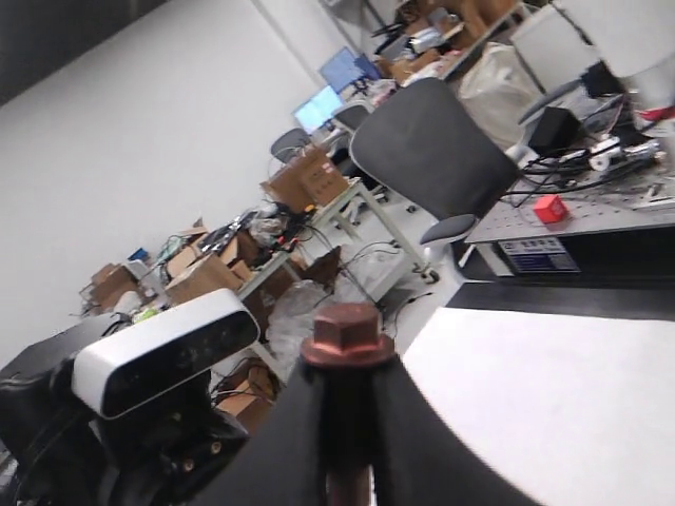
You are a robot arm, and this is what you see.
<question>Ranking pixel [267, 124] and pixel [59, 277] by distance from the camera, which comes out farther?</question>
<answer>Pixel [267, 124].</answer>
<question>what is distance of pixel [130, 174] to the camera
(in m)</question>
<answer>3.23 m.</answer>
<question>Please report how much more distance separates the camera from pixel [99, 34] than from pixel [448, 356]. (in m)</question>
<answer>2.51 m.</answer>
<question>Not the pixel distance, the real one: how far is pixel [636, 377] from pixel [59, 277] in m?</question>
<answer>3.25 m.</answer>
